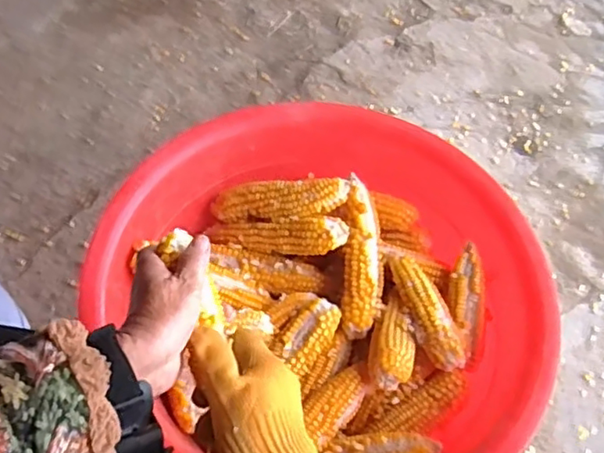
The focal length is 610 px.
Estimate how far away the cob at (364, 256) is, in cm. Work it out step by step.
Edge pixels: (363, 182), (356, 339)
Physical span ≈ 17.4 cm
Apparent span = √((363 − 356)² + (339 − 182)²) = 157 px
Distance from the camera = focal length × physical span / apparent span = 610 × 17.4 / 157 = 67.6 cm
